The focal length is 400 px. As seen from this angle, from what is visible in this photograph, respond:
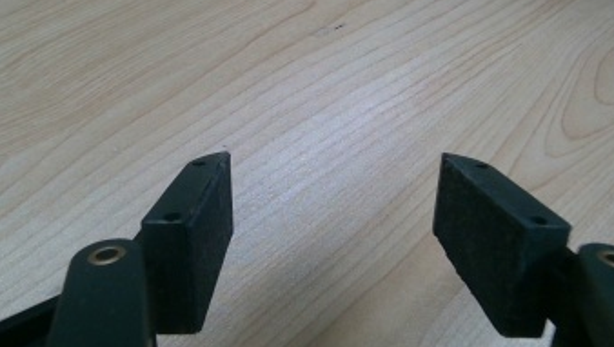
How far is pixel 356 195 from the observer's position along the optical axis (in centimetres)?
14.9

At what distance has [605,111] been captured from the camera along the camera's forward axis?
0.176 m

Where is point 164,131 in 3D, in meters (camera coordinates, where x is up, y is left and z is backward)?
(0.017, 0.057, -0.156)

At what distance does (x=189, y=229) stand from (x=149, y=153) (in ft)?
0.308

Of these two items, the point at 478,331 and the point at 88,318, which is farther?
the point at 478,331

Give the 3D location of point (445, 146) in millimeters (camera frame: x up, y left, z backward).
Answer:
(11, -57, -162)

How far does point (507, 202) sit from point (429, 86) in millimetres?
111

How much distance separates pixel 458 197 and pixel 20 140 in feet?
0.522

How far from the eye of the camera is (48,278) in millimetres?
127

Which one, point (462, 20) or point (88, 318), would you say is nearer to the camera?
point (88, 318)

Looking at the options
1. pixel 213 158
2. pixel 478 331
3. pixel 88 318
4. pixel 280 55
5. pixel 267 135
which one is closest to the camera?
pixel 88 318

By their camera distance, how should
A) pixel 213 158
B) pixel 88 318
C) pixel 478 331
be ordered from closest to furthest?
pixel 88 318 < pixel 213 158 < pixel 478 331

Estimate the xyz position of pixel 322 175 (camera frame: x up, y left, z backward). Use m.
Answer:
(-0.001, -0.006, -0.152)

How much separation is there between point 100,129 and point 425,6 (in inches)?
6.61

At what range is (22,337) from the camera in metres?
0.060

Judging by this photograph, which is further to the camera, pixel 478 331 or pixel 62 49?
pixel 62 49

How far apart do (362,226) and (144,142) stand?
90 mm

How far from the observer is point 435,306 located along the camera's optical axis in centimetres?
13.1

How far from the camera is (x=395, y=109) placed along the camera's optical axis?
169 mm

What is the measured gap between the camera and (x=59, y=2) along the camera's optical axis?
0.189 m

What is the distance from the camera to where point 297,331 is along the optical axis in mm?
125

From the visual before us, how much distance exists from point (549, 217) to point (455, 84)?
12.0cm

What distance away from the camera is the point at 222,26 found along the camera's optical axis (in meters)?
0.188
